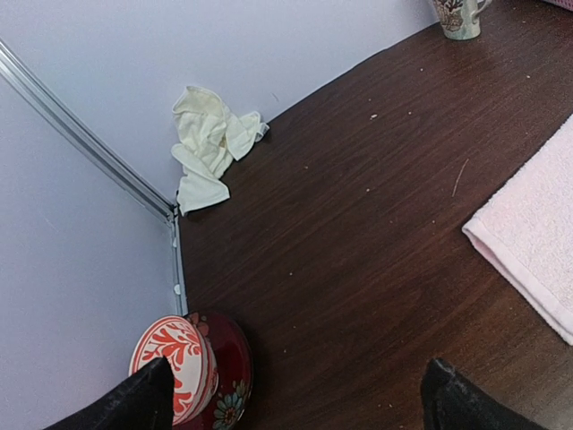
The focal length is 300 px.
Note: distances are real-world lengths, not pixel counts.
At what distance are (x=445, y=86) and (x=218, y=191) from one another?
390mm

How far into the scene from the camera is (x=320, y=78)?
0.530 metres

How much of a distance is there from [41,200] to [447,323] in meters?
0.475

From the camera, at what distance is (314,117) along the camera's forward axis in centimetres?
48.5

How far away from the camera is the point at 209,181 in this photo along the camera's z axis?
482 mm

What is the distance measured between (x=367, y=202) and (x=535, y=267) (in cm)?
19.2

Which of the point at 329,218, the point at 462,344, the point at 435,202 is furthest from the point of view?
the point at 329,218

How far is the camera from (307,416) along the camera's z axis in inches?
9.03

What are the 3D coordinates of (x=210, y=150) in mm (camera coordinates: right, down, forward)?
(-145, -127, 498)

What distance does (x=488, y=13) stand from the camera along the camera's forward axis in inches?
17.50

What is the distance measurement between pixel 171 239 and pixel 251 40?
1.310ft

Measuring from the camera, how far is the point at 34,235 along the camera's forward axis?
0.262m

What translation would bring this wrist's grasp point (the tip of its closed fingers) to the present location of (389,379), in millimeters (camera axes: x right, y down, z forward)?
(77, 75, 125)

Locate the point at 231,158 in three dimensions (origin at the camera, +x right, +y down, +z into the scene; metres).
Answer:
(-0.113, -0.118, 0.523)

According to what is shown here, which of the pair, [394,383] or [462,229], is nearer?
[394,383]

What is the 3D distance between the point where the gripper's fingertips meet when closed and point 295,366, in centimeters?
18.8

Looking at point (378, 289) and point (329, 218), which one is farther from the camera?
point (329, 218)

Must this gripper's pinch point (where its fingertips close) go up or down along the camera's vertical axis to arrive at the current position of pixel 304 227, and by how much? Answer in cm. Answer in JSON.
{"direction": "up", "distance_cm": 4.9}

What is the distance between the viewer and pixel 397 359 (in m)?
0.224

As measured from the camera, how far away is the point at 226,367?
287 millimetres

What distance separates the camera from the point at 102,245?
376 millimetres

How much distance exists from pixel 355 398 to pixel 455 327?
0.333 feet

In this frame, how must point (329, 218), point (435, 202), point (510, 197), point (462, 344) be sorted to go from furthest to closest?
point (329, 218), point (435, 202), point (510, 197), point (462, 344)

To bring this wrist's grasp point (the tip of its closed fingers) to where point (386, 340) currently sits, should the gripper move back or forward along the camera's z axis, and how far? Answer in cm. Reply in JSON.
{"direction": "forward", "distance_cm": 14.6}

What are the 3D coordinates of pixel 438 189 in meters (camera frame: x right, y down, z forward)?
(0.154, -0.037, 0.296)

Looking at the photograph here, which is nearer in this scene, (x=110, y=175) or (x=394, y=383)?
(x=394, y=383)

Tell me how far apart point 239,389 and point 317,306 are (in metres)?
0.113
